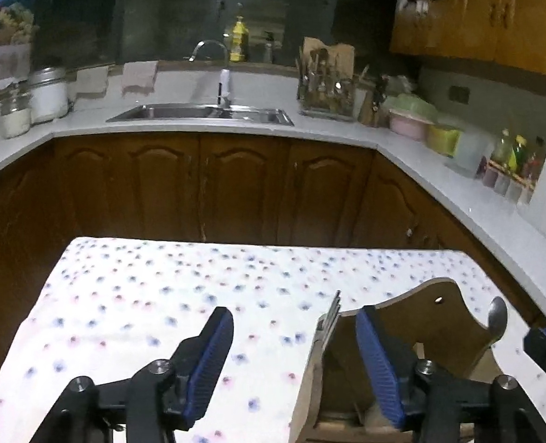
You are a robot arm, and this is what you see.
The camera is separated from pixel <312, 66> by 4.2 ft.
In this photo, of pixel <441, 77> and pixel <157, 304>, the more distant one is pixel <441, 77>.
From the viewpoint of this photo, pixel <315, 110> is 4.6 ft away.
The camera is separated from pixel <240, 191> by 3.9 ft.
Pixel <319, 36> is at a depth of 4.8 ft.
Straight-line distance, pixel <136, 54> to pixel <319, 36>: 3.7 ft.
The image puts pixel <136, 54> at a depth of 4.7 ft.
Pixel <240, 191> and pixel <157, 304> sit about 2.9 ft from each other.
